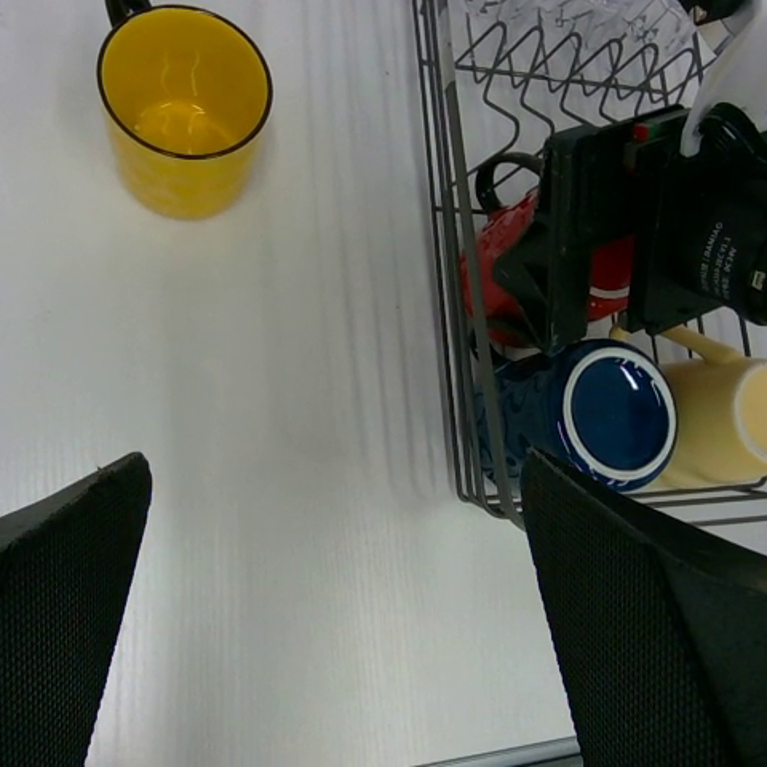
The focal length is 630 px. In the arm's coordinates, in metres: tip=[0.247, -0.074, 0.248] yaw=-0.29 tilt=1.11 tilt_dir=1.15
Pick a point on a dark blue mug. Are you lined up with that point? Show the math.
Dark blue mug: pixel (592, 403)
Going straight down, the gripper lands at: (233, 498)
Offset right in the image ≈ 0.172 m
Offset up in the image ≈ 0.045 m
Image right, in the arm's axes = (cos(yaw), sin(yaw)) = (cos(-0.29), sin(-0.29)) = (0.958, -0.286)
Image up, in the arm's axes = (-sin(yaw), cos(yaw)) = (0.286, 0.958)
Move = offset right × image right + offset up × image up = 0.172 × (0.958, -0.286) + 0.045 × (0.286, 0.958) = (0.178, -0.006) m
Target = tip + move = (0.247, -0.074) + (0.178, -0.006) = (0.425, -0.080) m
Length of the move = √(0.178² + (-0.006)²) = 0.178 m
Lined up (within 0.02 m)? 0.178 ≥ 0.02, so no
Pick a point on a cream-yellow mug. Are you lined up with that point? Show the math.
Cream-yellow mug: pixel (748, 411)
Going straight down, the gripper lands at: (233, 498)
Offset right in the image ≈ 0.253 m
Offset up in the image ≈ 0.041 m
Image right, in the arm's axes = (cos(yaw), sin(yaw)) = (cos(-0.29), sin(-0.29)) = (0.958, -0.286)
Image up, in the arm's axes = (-sin(yaw), cos(yaw)) = (0.286, 0.958)
Move = offset right × image right + offset up × image up = 0.253 × (0.958, -0.286) + 0.041 × (0.286, 0.958) = (0.254, -0.033) m
Target = tip + move = (0.247, -0.074) + (0.254, -0.033) = (0.501, -0.107) m
Length of the move = √(0.254² + (-0.033)²) = 0.256 m
Lined up (within 0.02 m)? 0.256 ≥ 0.02, so no
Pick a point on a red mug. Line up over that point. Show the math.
Red mug: pixel (507, 224)
Going straight down, the gripper lands at: (233, 498)
Offset right in the image ≈ 0.136 m
Offset up in the image ≈ 0.146 m
Image right, in the arm's axes = (cos(yaw), sin(yaw)) = (cos(-0.29), sin(-0.29)) = (0.958, -0.286)
Image up, in the arm's axes = (-sin(yaw), cos(yaw)) = (0.286, 0.958)
Move = offset right × image right + offset up × image up = 0.136 × (0.958, -0.286) + 0.146 × (0.286, 0.958) = (0.172, 0.101) m
Target = tip + move = (0.247, -0.074) + (0.172, 0.101) = (0.419, 0.027) m
Length of the move = √(0.172² + 0.101²) = 0.199 m
Lined up before the move (within 0.02 m)? 0.199 ≥ 0.02, so no
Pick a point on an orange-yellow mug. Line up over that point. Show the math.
Orange-yellow mug: pixel (184, 79)
Going straight down, the gripper lands at: (233, 498)
Offset right in the image ≈ -0.041 m
Offset up in the image ≈ 0.245 m
Image right, in the arm's axes = (cos(yaw), sin(yaw)) = (cos(-0.29), sin(-0.29)) = (0.958, -0.286)
Image up, in the arm's axes = (-sin(yaw), cos(yaw)) = (0.286, 0.958)
Move = offset right × image right + offset up × image up = -0.041 × (0.958, -0.286) + 0.245 × (0.286, 0.958) = (0.031, 0.246) m
Target = tip + move = (0.247, -0.074) + (0.031, 0.246) = (0.278, 0.172) m
Length of the move = √(0.031² + 0.246²) = 0.248 m
Lined up before the move (within 0.02 m)? 0.248 ≥ 0.02, so no
